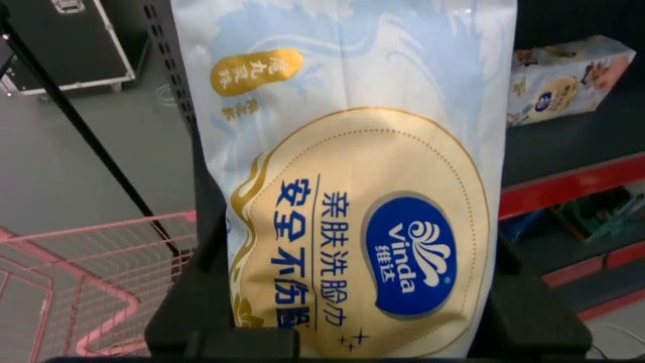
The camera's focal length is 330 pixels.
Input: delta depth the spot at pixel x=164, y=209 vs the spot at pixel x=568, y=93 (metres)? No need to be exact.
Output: 1.1
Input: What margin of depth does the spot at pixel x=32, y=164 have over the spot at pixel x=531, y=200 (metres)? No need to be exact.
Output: 1.4
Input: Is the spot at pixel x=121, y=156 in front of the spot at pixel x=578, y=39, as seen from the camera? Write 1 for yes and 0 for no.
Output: 0
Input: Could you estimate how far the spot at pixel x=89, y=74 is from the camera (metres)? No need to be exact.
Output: 2.1
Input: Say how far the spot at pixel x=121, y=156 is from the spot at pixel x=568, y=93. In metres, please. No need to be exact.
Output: 2.0
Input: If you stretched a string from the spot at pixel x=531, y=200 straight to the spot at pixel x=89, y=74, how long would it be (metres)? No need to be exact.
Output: 2.5
